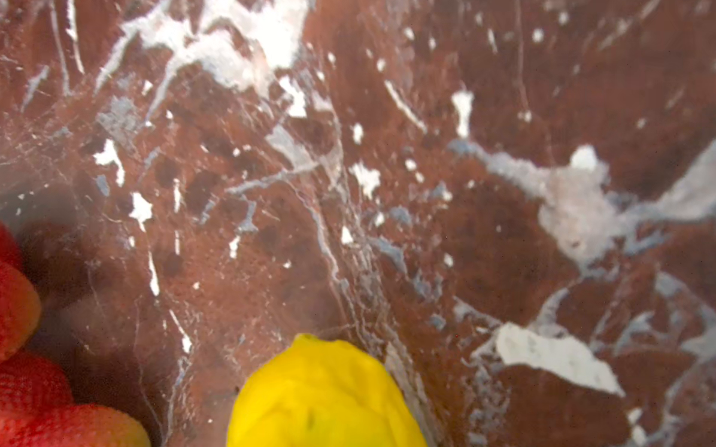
Depth estimate for the point at (24, 254), please.
(a) 82 millimeters
(b) 160 millimeters
=> (b) 160 millimeters
Depth reading at the point at (551, 224)?
(a) 457 millimeters
(b) 96 millimeters
(c) 210 millimeters
(d) 995 millimeters
=> (b) 96 millimeters
Say the depth of the point at (433, 427).
(a) 101 millimeters
(b) 147 millimeters
=> (a) 101 millimeters
camera to the point at (361, 290) distance pls
(a) 110 millimeters
(b) 208 millimeters
=> (a) 110 millimeters
